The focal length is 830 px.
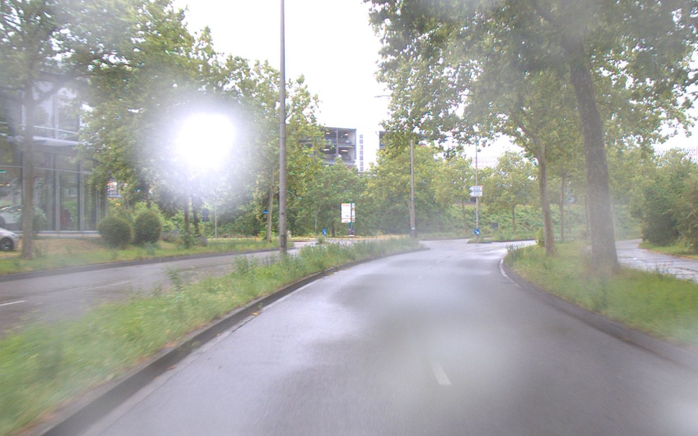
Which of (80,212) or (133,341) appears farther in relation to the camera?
(80,212)

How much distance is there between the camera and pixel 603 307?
14.7 m

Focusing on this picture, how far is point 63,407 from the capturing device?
6073 millimetres

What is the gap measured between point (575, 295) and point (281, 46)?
12032 mm

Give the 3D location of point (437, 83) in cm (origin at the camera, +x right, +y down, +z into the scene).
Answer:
(377, -547, 3533)

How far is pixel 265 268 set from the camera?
23079mm

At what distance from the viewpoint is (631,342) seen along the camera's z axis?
11626 millimetres

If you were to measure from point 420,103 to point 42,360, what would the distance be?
2980cm

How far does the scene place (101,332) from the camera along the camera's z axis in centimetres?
880

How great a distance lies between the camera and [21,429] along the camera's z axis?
5307 mm

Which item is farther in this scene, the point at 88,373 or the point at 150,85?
the point at 150,85

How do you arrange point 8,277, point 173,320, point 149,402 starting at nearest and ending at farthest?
1. point 149,402
2. point 173,320
3. point 8,277

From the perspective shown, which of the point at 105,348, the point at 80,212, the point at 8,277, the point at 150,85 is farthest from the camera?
the point at 80,212

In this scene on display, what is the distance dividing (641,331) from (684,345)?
1.62 meters

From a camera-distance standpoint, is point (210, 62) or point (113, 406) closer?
point (113, 406)

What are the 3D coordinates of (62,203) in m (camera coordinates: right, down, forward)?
(-16.59, -0.80, 47.79)

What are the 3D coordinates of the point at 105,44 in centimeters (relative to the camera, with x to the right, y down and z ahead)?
(-787, -536, 2670)

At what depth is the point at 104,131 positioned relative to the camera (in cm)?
4127

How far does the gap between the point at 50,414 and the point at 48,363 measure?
1108mm

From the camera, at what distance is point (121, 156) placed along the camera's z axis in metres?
38.3

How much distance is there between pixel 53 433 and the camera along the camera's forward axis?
5.51 meters

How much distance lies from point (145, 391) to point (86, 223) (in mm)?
44780

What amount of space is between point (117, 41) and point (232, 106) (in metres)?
14.1
